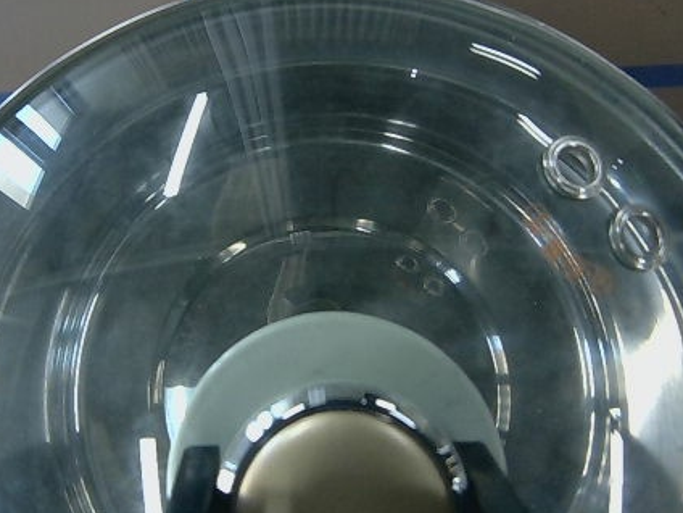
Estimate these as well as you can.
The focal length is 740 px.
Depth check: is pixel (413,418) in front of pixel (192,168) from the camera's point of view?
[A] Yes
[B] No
[A] Yes

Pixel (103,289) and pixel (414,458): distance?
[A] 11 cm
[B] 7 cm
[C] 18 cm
[A] 11 cm

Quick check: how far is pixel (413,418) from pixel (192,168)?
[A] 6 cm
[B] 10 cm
[B] 10 cm

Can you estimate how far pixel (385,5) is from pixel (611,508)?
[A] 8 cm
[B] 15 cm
[B] 15 cm

